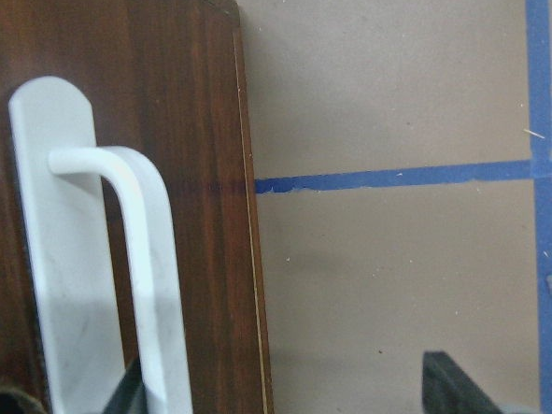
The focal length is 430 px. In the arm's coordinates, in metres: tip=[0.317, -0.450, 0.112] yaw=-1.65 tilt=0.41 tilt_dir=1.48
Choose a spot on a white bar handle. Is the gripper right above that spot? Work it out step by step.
White bar handle: at (156, 289)
Going straight down, the gripper lands at: (350, 283)
Offset right in the picture ≈ -0.021 m
Offset up in the picture ≈ 0.039 m
Picture right, in the arm's axes = (cos(yaw), sin(yaw)) = (cos(-1.65), sin(-1.65)) = (-0.079, -0.997)
Picture up, in the arm's axes = (-sin(yaw), cos(yaw)) = (0.997, -0.079)
Move = offset right × picture right + offset up × picture up = -0.021 × (-0.079, -0.997) + 0.039 × (0.997, -0.079) = (0.041, 0.018) m
New position = tip + move = (0.317, -0.450) + (0.041, 0.018) = (0.358, -0.432) m
Length of the move = √(0.041² + 0.018²) = 0.045 m
Lined up (within 0.02 m)? 0.045 ≥ 0.02, so no
